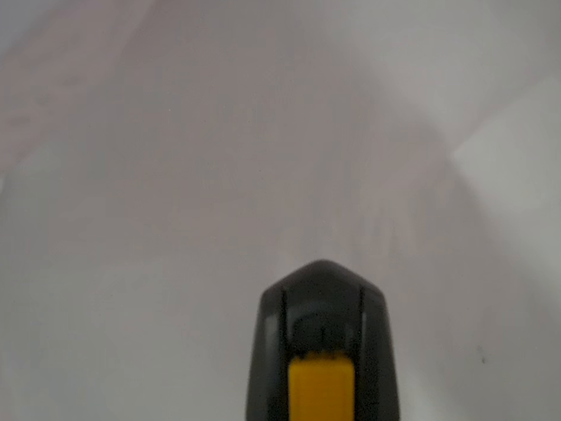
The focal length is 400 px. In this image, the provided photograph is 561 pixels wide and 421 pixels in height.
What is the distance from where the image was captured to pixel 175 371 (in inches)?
7.44

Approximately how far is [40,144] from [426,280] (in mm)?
208

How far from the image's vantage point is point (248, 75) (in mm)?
209

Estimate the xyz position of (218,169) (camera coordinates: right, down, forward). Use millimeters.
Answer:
(-30, -18, 203)

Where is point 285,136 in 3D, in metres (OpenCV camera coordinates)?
(0.004, -0.034, 0.199)

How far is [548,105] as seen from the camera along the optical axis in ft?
0.58

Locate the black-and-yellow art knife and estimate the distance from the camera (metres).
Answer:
(320, 387), 0.074 metres

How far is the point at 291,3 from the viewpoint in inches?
8.33

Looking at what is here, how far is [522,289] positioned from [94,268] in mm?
204

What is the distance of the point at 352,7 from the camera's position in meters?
0.20

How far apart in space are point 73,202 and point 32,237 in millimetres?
27

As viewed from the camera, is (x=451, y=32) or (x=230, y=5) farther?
(x=230, y=5)

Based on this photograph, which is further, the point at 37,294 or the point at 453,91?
the point at 37,294

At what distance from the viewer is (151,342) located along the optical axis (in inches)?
7.62

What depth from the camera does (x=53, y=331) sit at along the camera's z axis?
0.670 feet

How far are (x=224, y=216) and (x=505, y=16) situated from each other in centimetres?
16.2

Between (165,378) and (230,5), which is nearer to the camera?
(165,378)

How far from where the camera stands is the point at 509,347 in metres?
0.16
